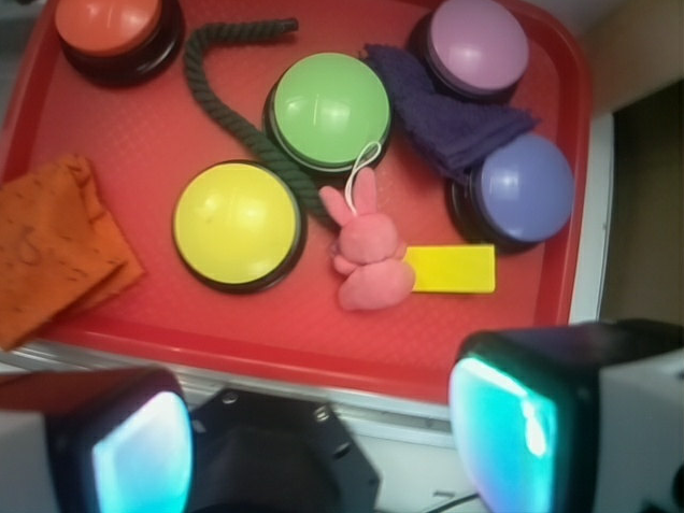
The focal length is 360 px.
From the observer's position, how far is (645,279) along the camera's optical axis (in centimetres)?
25.7

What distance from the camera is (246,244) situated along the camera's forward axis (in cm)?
20.2

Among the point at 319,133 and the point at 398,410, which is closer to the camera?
the point at 319,133

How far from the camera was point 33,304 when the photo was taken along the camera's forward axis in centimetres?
18.2

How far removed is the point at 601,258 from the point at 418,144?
185mm

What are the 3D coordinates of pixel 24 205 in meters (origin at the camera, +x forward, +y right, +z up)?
(0.196, -0.195, 0.031)

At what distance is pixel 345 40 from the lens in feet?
0.835

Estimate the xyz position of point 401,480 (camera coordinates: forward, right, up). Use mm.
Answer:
(246, 43, -159)

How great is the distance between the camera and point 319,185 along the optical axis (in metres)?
0.228

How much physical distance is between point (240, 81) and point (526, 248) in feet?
0.762

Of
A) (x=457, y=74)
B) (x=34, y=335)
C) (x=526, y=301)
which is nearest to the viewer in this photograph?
(x=34, y=335)

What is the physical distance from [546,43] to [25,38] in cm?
39.8

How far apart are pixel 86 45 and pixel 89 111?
4.5 centimetres

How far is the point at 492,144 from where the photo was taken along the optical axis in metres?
0.225

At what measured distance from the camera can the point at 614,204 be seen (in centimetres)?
28.4

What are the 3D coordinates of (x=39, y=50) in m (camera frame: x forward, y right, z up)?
(0.211, -0.207, 0.143)

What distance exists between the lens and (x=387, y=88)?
0.746ft

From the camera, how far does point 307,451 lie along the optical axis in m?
0.212

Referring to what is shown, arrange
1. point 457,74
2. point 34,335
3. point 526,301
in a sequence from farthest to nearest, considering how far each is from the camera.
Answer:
point 526,301 → point 457,74 → point 34,335

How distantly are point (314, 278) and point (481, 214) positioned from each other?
0.117m

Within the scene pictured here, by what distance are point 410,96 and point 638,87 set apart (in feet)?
0.535

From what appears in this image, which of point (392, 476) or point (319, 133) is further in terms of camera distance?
point (392, 476)
